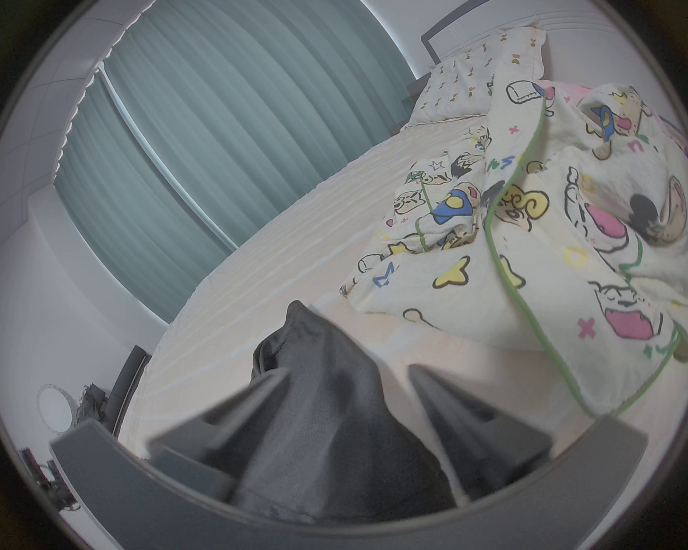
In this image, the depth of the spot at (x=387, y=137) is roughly 43.0 inches.
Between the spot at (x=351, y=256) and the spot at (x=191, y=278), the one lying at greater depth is the spot at (x=191, y=278).
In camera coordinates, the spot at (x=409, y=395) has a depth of 3.3 inches.
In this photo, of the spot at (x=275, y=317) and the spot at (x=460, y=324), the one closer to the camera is the spot at (x=460, y=324).
